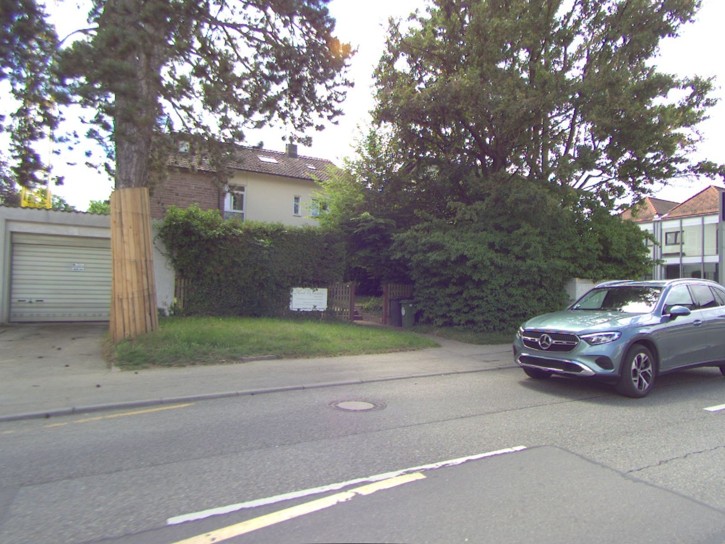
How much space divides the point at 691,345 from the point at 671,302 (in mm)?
776

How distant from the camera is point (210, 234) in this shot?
1342cm

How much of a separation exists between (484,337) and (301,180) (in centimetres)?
1914

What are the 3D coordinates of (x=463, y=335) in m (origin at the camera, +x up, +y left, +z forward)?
(-1.60, -2.63, 11.67)

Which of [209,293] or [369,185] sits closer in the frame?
[209,293]

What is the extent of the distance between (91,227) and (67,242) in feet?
2.52

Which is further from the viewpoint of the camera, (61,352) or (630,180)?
(630,180)

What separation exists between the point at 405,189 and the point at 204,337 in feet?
28.7

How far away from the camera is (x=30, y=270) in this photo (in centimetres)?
1228

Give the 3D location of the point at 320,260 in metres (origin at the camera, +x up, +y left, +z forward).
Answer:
(0.36, 1.41, 14.72)

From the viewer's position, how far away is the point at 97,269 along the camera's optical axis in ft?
42.9

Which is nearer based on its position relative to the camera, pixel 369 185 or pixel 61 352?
pixel 61 352

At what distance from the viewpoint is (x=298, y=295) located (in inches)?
586

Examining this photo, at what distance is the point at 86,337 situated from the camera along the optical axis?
9930mm

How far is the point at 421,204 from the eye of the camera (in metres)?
15.6

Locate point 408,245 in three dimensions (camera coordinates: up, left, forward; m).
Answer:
(0.75, -1.31, 12.99)

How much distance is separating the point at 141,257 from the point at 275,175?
18.2 meters

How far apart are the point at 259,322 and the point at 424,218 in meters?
7.50

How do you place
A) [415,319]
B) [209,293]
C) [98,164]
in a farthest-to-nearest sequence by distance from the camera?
[415,319]
[209,293]
[98,164]

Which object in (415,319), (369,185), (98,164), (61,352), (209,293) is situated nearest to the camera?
(61,352)

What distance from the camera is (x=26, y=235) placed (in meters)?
12.2

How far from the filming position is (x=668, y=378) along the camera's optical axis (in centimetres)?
714

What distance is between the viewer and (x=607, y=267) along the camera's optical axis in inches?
506
